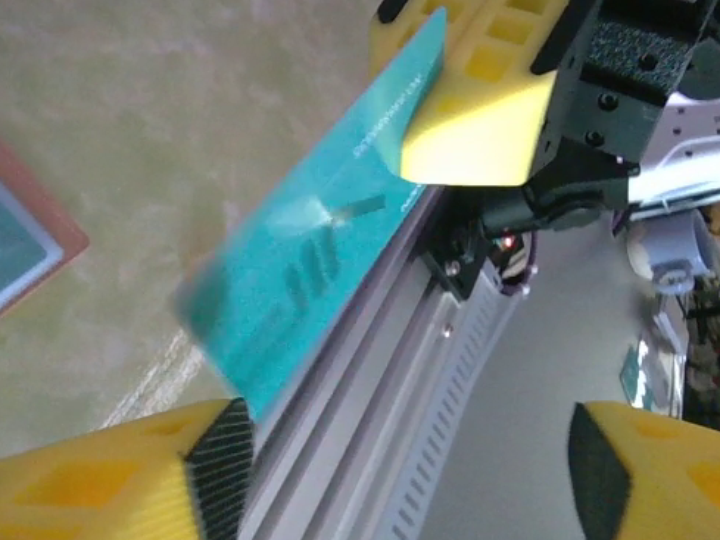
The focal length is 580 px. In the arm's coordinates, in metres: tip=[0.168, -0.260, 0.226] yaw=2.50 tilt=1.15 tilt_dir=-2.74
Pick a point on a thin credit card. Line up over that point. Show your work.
Thin credit card: pixel (261, 308)
Going straight down, the gripper lands at: (3, 420)
Gap right in the image ~ -0.018 m, after correcting for the viewing angle (in raw pixels, the point is right of the landing spot)
Gap up in the image ~ 0.014 m
Image right, in the arm's axes = (cos(yaw), sin(yaw)) = (cos(2.50), sin(2.50)) = (-0.801, 0.598)
Image up, in the arm's axes = (-sin(yaw), cos(yaw)) = (-0.598, -0.801)
Move = gap right * image right + gap up * image up = -0.018 * (-0.801, 0.598) + 0.014 * (-0.598, -0.801) = (0.006, -0.022) m
Target = tip + move = (0.168, -0.260) + (0.006, -0.022) = (0.174, -0.282) m
Distance to move = sqrt(0.006**2 + (-0.022)**2) = 0.023 m
Lined up before moving (within 0.02 m)? 0.023 >= 0.02, so no
